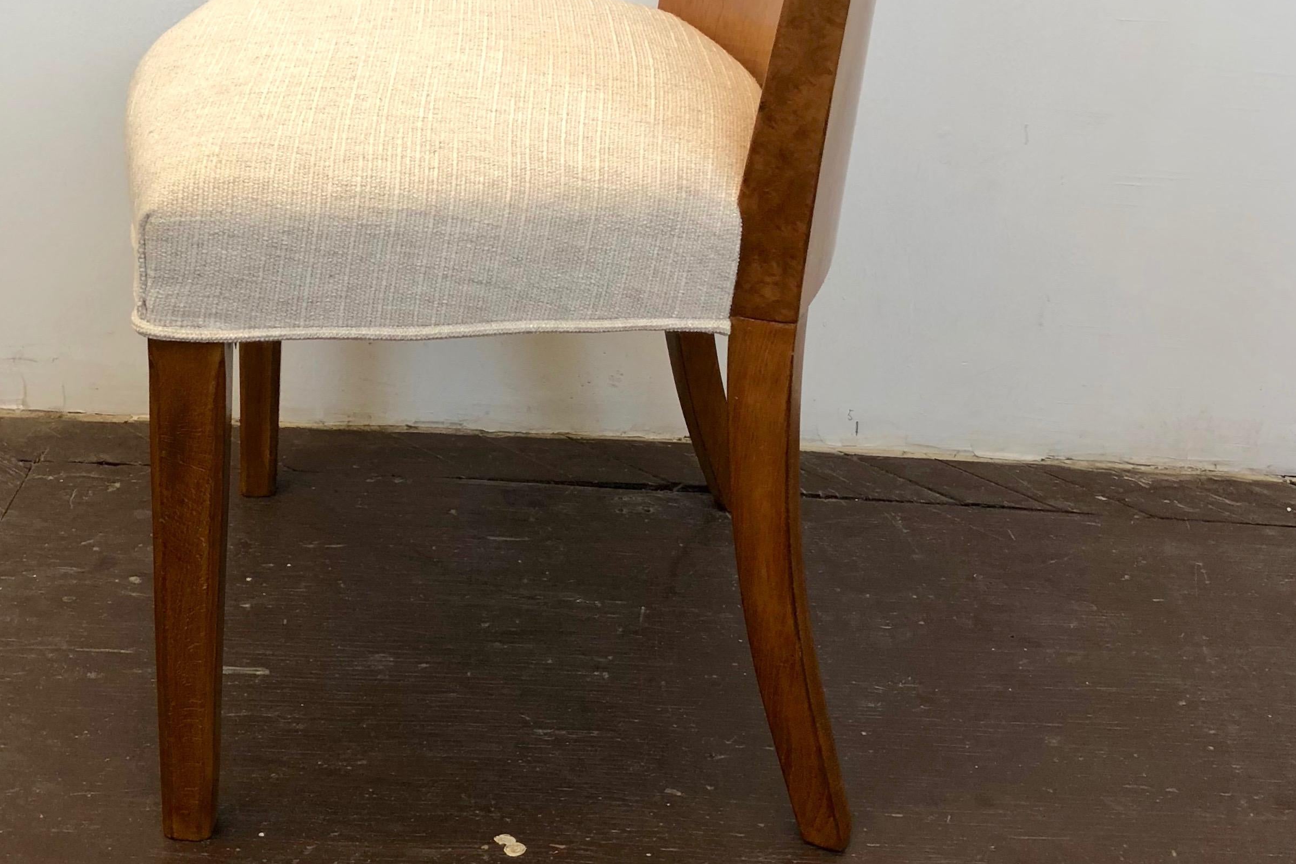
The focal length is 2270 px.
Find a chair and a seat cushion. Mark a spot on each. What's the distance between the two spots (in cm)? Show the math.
Chair: at (542, 183), depth ≈ 156.3 cm
Seat cushion: at (434, 166), depth ≈ 155.4 cm
Difference in the image plane ≈ 7.5 cm
Depth difference = 156.3 - 155.4 = 0.9 cm
Straight-line distance = √(difference in the image plane² + depth difference²) = √(7.5² + 0.9²) = 7.6 cm
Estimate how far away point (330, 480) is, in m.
2.214
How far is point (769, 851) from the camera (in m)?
1.727
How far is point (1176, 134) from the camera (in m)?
2.211
